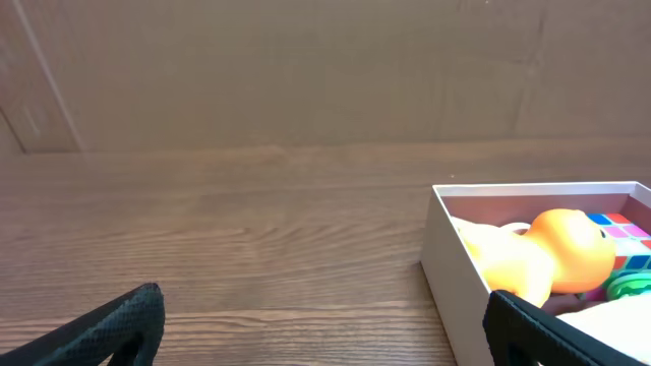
Is the orange toy @ x=565, y=249 located on the left relative to the gripper in this image? No
Do we move right or left to line up with the container @ x=447, y=258? Right
Going 6 cm along the direction the fingers point: short of the container @ x=447, y=258 still? Yes
Teleop check — nudging the hand 10 cm forward, would it still be short of the orange toy @ x=565, y=249? Yes
